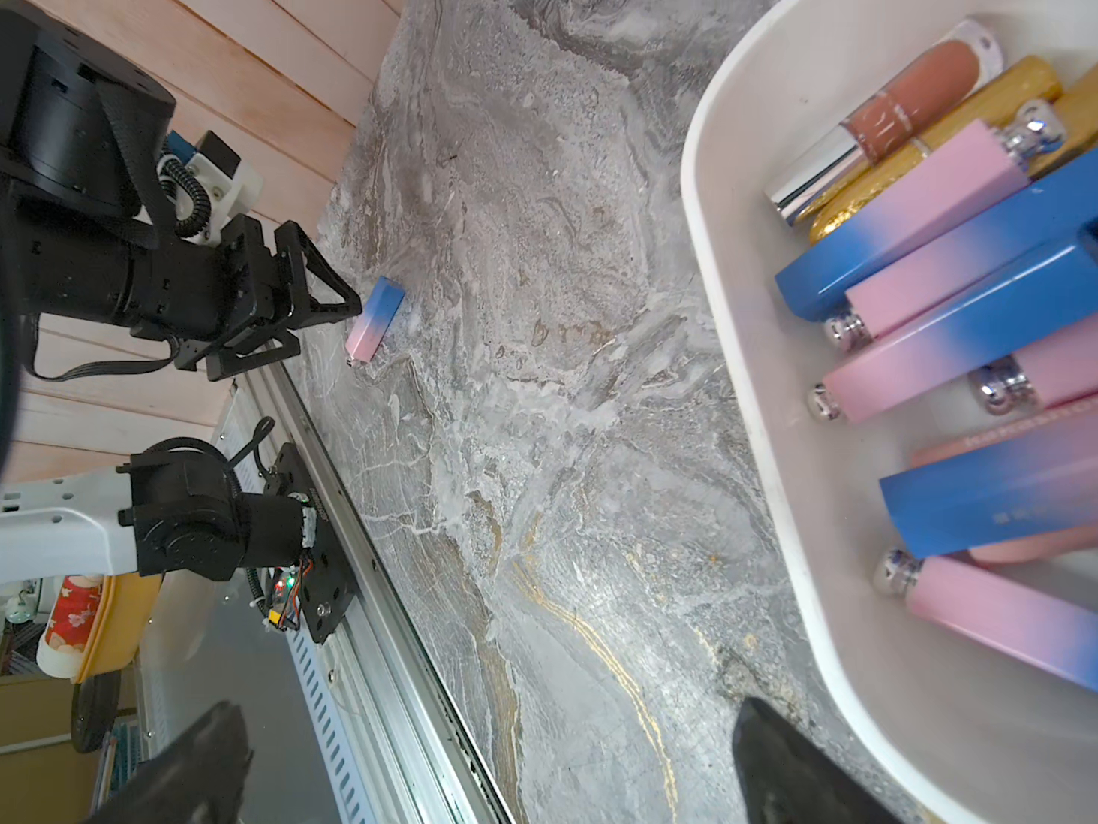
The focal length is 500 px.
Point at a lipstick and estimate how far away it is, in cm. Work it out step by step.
Position in the image: (1089, 662)
Endpoints: (1054, 674), (1081, 608)
Apparent size = √((1081 - 1054)² + (674 - 608)²) = 71 px
Actual size ≈ 1.9 cm
Distance = focal length × actual size / apparent size = 500 × 1.9 / 71 = 13.4 cm
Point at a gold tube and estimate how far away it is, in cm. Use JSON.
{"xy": [1029, 80], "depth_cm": 16.1}
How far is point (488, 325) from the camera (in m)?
0.358
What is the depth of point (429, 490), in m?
0.376
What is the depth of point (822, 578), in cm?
14.9
